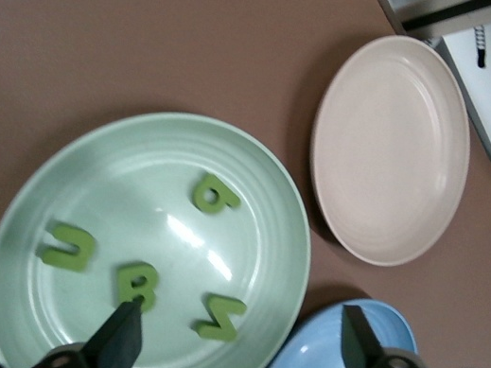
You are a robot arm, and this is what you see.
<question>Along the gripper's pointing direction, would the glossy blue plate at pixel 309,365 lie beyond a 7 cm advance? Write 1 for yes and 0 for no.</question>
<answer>1</answer>
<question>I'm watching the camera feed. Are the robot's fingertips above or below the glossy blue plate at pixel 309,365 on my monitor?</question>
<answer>In the image, the robot's fingertips are above the glossy blue plate at pixel 309,365.</answer>
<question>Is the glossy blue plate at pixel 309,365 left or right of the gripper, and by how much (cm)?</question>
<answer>Compared with the fingertips, the glossy blue plate at pixel 309,365 sits off to the side by 5.0 cm to the right.</answer>
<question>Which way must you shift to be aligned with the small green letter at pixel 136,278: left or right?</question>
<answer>To center on the small green letter at pixel 136,278, the arm must translate left.</answer>
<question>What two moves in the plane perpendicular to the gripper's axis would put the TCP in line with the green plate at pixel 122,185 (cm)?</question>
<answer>For the TCP to aim directly at the green plate at pixel 122,185, the required in-plane correction is 7.8 cm to the left and 5.7 cm up.</answer>
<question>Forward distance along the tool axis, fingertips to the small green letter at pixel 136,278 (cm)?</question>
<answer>The small green letter at pixel 136,278 lies ahead of the gripper tips, along the gripper axis, by 6.9 cm.</answer>
